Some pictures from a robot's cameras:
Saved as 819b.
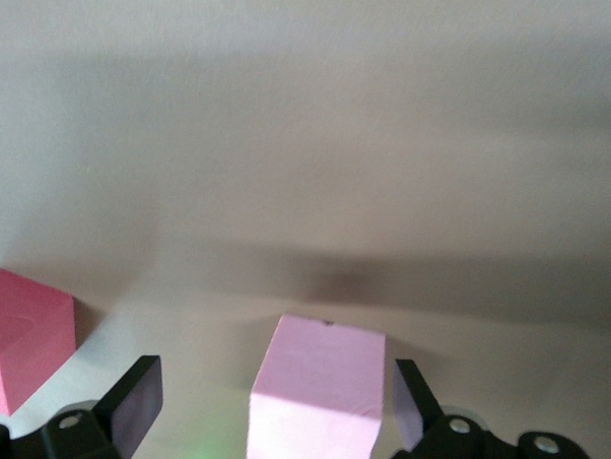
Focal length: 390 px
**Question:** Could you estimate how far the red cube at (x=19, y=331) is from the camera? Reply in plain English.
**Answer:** I'd estimate 23.4 centimeters.

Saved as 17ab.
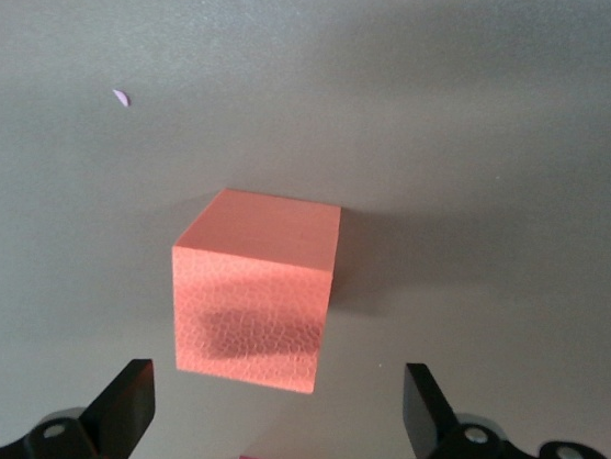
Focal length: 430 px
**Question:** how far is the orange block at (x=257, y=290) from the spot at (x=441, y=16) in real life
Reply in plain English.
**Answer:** It's about 12.9 centimeters.

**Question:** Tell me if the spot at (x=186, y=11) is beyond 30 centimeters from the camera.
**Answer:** Nope.

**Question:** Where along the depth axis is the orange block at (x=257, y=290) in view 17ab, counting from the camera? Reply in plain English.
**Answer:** Roughly 15.0 centimeters.

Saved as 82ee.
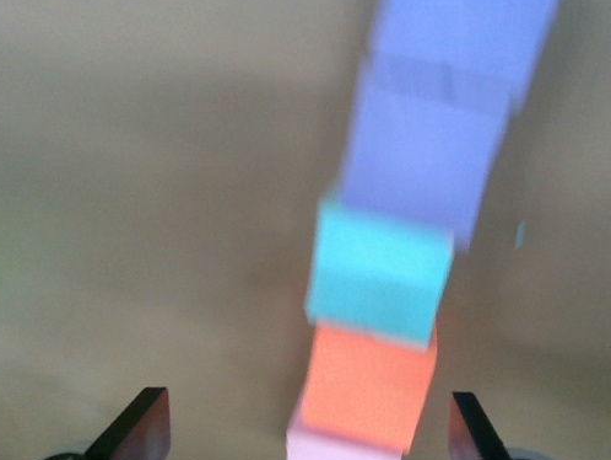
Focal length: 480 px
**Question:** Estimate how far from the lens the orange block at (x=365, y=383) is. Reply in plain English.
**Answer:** The camera is 24.0 centimeters from the orange block at (x=365, y=383).

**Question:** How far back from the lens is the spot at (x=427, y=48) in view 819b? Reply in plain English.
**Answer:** The spot at (x=427, y=48) in view 819b sits about 15.6 centimeters away.

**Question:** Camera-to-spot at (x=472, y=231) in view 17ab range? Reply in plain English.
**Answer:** Close to 20.2 centimeters.

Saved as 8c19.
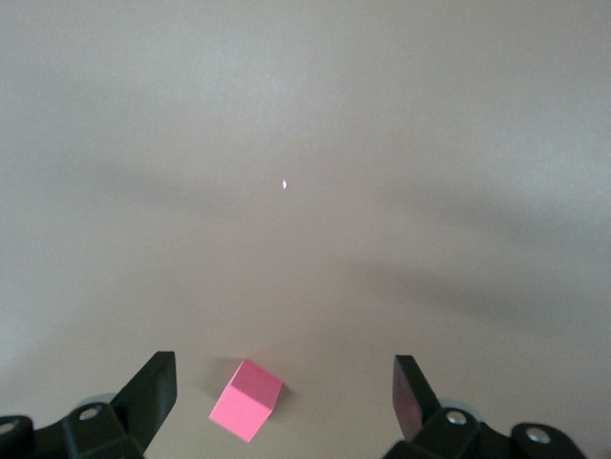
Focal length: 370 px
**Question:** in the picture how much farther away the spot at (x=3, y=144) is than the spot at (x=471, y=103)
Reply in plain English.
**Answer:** by 7.9 centimeters

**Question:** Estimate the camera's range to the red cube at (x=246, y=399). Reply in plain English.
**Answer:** I'd say 44.3 centimeters.

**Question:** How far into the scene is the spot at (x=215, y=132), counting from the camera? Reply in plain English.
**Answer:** Its depth is about 42.3 centimeters.

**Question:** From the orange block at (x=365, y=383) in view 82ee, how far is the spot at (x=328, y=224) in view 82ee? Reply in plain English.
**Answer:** Somewhere around 8.7 centimeters.

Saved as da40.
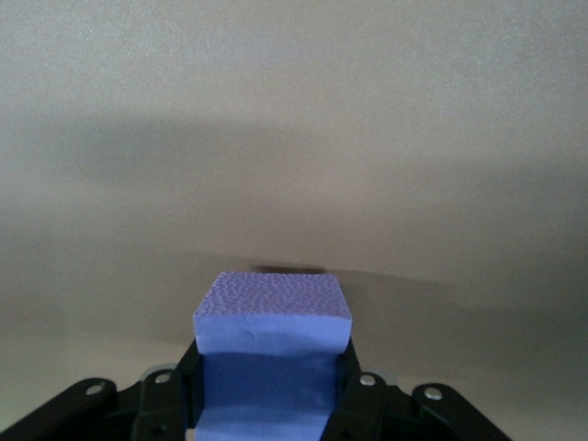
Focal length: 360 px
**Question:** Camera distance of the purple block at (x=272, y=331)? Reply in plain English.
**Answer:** About 13.3 centimeters.

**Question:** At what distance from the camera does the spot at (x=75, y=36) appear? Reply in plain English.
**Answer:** 17.4 centimeters or so.

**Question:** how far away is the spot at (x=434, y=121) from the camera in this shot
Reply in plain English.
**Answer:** Roughly 16.8 centimeters.

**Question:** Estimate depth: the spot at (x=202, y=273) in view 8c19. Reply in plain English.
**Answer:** 46.9 centimeters.

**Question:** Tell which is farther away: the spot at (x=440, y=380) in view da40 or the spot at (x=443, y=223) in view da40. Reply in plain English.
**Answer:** Probably the spot at (x=440, y=380) in view da40.

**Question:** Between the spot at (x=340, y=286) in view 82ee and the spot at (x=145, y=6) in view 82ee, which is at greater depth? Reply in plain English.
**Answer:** The spot at (x=145, y=6) in view 82ee is more distant.

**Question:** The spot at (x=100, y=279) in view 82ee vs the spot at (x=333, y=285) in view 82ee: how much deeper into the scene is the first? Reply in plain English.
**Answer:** Depth difference is 11.2 centimeters.

